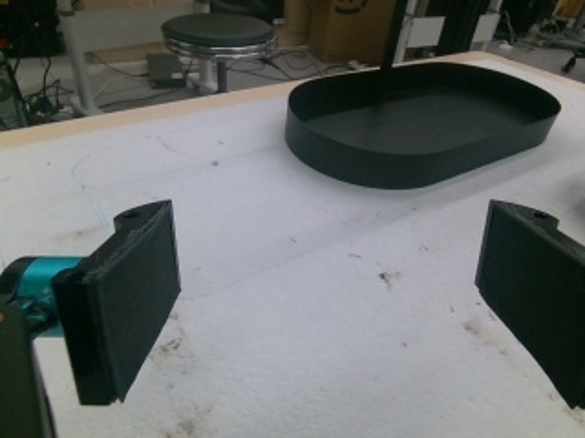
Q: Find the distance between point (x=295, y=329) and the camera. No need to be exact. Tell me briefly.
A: Somewhere near 0.19 m.
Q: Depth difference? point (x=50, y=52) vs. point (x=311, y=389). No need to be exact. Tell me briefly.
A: 2.04 m more distance.
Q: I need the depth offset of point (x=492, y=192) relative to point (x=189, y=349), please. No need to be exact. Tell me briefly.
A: by 0.13 m
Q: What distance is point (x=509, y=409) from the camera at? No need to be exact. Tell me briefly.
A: That's 0.17 m.
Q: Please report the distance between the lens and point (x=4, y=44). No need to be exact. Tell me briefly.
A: Roughly 2.10 m from the viewpoint.
